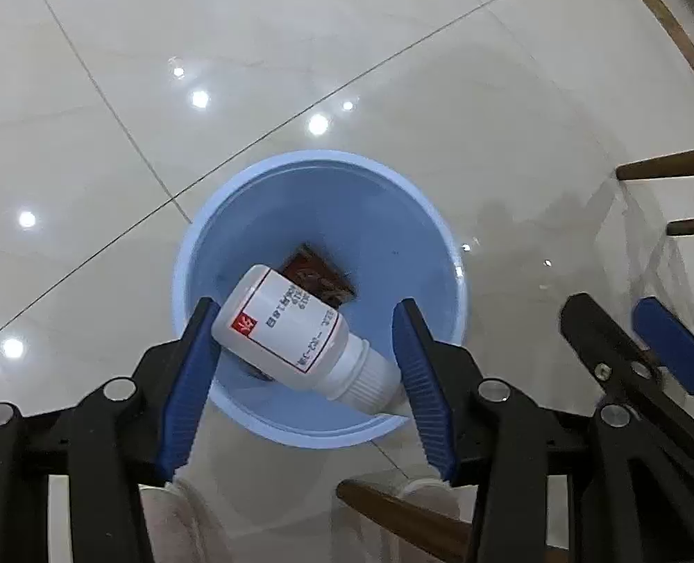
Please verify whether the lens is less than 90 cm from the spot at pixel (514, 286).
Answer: yes
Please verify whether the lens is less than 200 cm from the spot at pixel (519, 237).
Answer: yes
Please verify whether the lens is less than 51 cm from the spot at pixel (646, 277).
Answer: no
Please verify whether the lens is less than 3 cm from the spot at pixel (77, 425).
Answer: no
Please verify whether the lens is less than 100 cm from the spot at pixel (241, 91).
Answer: yes
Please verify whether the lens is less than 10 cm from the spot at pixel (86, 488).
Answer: yes
